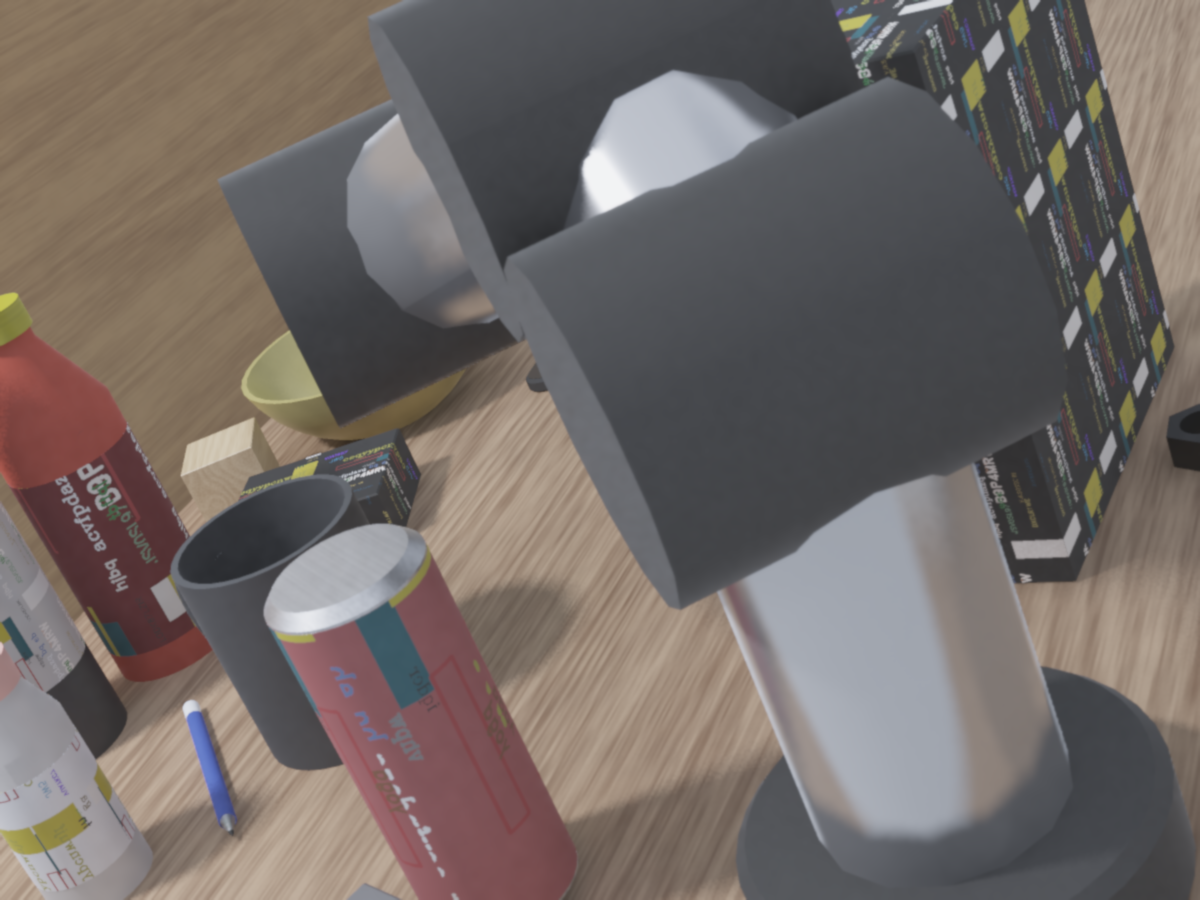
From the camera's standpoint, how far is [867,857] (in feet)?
1.570

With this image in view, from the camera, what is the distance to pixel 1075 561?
62.7 centimetres

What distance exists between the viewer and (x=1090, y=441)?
25.53 inches

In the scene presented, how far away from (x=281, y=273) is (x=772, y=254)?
8.95 inches

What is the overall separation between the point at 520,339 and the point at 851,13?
0.195 meters

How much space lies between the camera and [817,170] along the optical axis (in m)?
0.410

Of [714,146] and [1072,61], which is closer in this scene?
[714,146]

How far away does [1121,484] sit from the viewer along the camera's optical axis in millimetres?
670

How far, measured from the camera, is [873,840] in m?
0.472

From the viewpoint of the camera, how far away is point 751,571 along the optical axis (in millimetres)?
426

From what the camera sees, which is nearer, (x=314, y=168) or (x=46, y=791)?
(x=314, y=168)

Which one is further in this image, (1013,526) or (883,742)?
(1013,526)

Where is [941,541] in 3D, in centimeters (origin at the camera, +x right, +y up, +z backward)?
(8.3, -2.2, -43.4)

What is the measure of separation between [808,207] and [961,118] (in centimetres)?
18.7

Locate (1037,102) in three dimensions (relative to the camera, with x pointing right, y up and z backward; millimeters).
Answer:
(153, 122, -627)

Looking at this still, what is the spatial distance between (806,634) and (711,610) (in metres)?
0.259

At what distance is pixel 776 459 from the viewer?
0.399 meters
